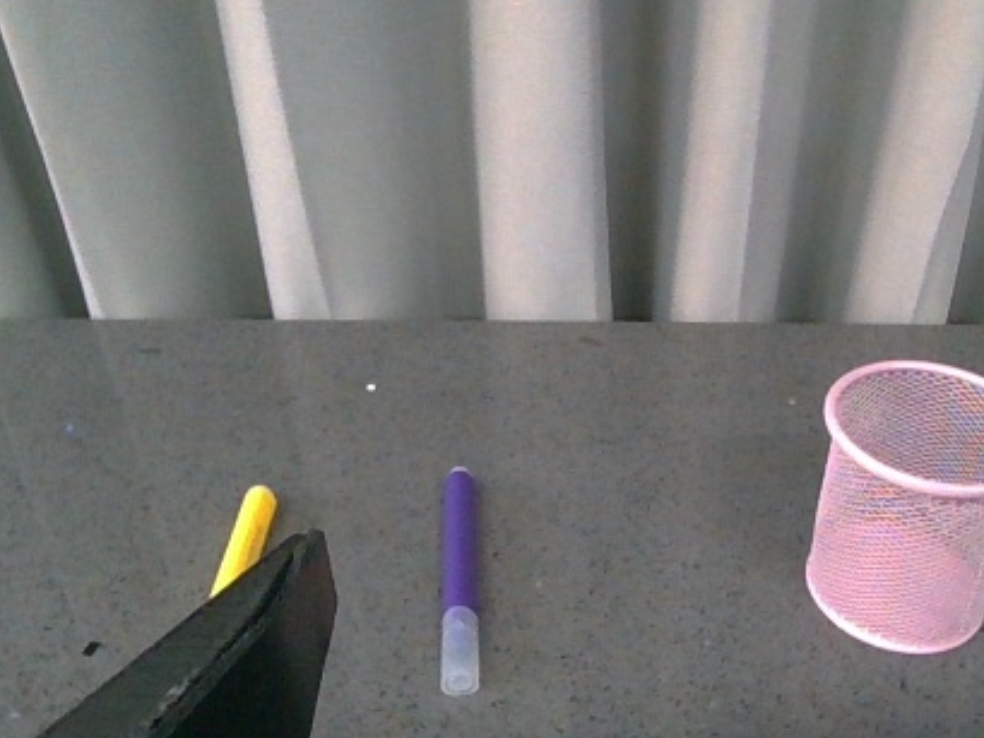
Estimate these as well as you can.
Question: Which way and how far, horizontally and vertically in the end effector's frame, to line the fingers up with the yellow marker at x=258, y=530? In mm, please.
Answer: 178mm left / 229mm down

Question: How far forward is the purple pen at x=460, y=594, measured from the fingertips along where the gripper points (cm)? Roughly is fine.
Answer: about 24cm

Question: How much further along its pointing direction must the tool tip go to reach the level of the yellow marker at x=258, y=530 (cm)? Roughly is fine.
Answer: about 28cm

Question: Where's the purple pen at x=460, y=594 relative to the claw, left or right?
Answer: left

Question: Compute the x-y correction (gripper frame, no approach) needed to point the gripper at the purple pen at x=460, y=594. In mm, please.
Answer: 76mm left / 233mm down

